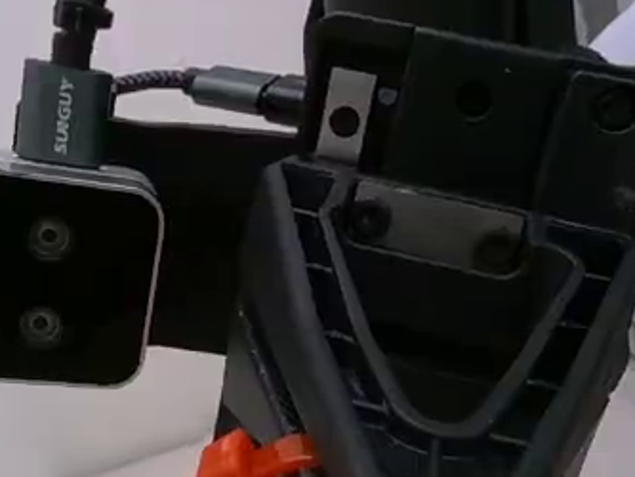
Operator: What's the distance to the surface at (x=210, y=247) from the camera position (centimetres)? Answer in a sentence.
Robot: The estimated depth of the surface at (x=210, y=247) from the camera is 16.0cm.
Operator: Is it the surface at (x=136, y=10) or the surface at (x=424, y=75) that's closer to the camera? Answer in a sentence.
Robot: Looking at the surface at (x=136, y=10) and the surface at (x=424, y=75), the camera sits closer to the surface at (x=424, y=75).
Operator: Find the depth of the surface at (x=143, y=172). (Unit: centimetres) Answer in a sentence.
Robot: The photo places the surface at (x=143, y=172) at a depth of 15.7cm.
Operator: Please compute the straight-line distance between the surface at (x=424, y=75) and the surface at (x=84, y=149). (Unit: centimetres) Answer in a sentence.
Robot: From the surface at (x=424, y=75) to the surface at (x=84, y=149) it is 6.7cm.
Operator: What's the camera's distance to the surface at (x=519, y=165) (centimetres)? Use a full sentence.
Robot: The distance from the camera to the surface at (x=519, y=165) comes out to 13.6cm.
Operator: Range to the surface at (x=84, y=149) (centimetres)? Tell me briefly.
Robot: From the lens, the surface at (x=84, y=149) is about 14.6cm away.
